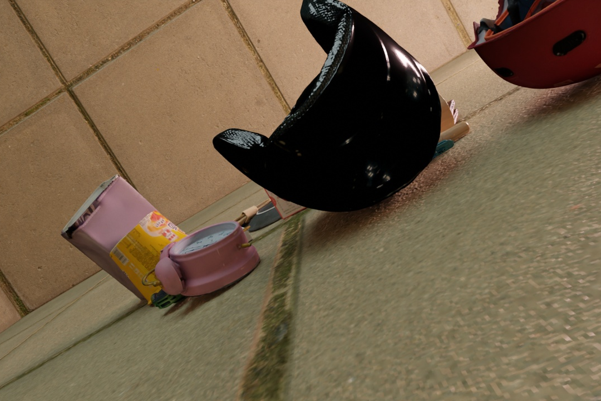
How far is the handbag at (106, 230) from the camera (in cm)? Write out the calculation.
Edge pixels: (61, 232), (145, 299)
True span: about 20.2 cm
Apparent span = sqrt((145 - 61)^2 + (299 - 232)^2) = 107 px
Focal length: about 510 px
Distance = focal length * true span / apparent span = 510 * 20.2 / 107 = 96.3 cm
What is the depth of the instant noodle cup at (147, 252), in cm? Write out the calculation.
Edge pixels: (129, 231), (182, 297)
True span: about 14.4 cm
Apparent span = sqrt((182 - 129)^2 + (297 - 231)^2) = 85 px
Distance = focal length * true span / apparent span = 510 * 14.4 / 85 = 86.4 cm
